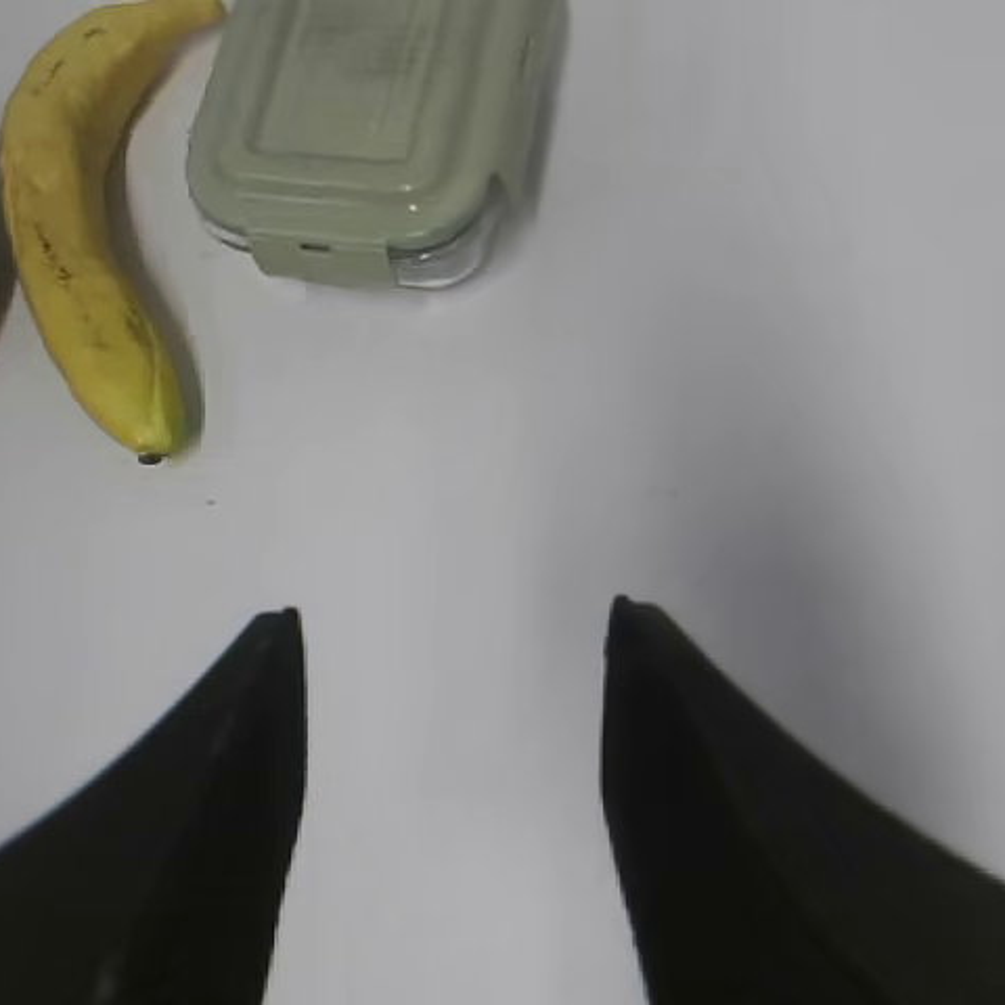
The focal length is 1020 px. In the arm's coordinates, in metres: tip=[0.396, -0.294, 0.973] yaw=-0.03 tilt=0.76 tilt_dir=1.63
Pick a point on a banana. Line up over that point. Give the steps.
Banana: at (72, 105)
Spot straight below the gripper: (497, 763)
Gap right in the image ≈ -0.149 m
Gap up in the image ≈ 0.233 m
Image right, in the arm's axes = (cos(yaw), sin(yaw)) = (cos(-0.03), sin(-0.03)) = (1.000, -0.030)
Image up, in the arm's axes = (-sin(yaw), cos(yaw)) = (0.030, 1.000)
Move = gap right × image right + gap up × image up = -0.149 × (1.000, -0.030) + 0.233 × (0.030, 1.000) = (-0.142, 0.237) m
New position = tip + move = (0.396, -0.294) + (-0.142, 0.237) = (0.254, -0.057) m
Distance to move = √((-0.142)² + 0.237²) = 0.276 m
Lined up to begin with (within 0.02 m)? 0.276 ≥ 0.02, so no
